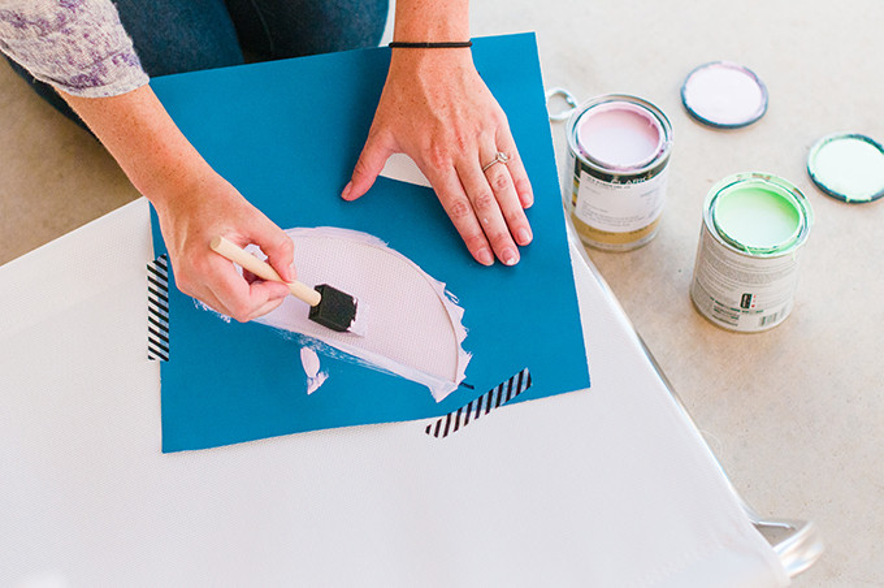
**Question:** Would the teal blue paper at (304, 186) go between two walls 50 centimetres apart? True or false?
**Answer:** True.

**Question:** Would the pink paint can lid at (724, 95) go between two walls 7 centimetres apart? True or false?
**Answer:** False.

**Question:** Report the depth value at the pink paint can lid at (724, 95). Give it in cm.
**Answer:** 133.5

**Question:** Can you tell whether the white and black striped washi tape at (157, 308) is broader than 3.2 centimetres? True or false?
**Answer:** False.

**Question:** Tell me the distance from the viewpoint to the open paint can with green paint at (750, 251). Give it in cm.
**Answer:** 105.3

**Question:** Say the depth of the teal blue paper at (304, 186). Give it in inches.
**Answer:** 41.5

